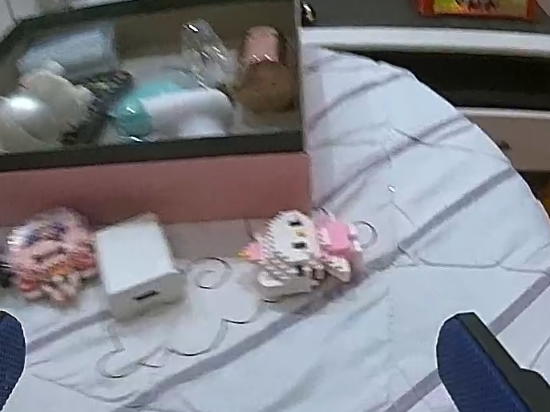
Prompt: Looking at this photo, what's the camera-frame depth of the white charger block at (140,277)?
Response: Estimated at 24.0cm.

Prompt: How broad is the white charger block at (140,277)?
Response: Maybe 3.9cm.

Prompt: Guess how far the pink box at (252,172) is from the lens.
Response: Roughly 26.3cm from the viewpoint.

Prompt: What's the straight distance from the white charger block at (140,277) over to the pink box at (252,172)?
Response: That's roughly 8.0cm.

